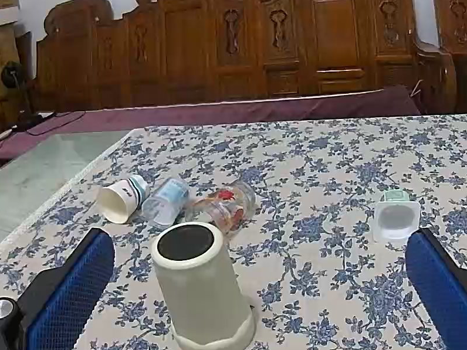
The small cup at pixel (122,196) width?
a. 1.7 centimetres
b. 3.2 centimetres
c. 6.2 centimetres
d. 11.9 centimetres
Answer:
c.
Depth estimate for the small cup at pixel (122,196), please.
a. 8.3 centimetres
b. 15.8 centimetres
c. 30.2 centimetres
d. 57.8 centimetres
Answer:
d.
